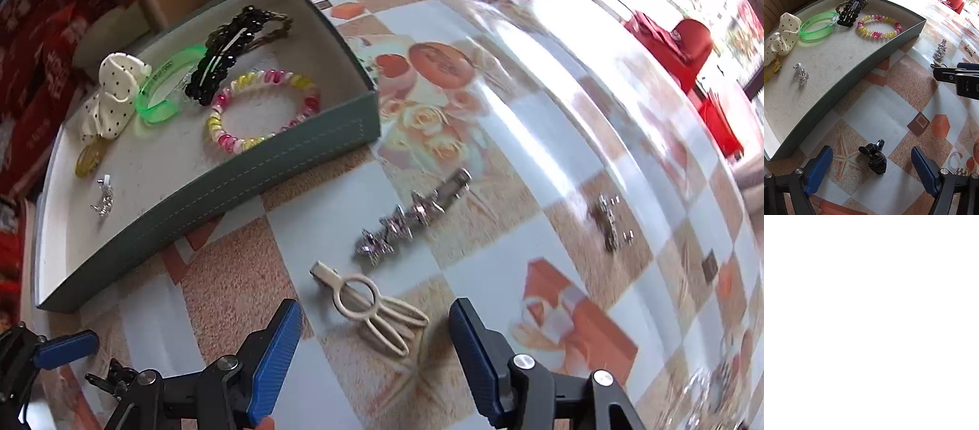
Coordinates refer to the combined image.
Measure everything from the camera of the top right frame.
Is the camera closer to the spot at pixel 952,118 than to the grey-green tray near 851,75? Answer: Nope
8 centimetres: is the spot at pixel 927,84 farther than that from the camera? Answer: Yep
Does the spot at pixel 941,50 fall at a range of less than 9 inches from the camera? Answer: Yep
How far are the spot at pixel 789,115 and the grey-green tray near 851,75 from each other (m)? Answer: Approximately 0.092 metres.
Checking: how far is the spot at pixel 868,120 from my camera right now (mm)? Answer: Around 126 millimetres.
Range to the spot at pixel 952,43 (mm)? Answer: Around 179 millimetres.
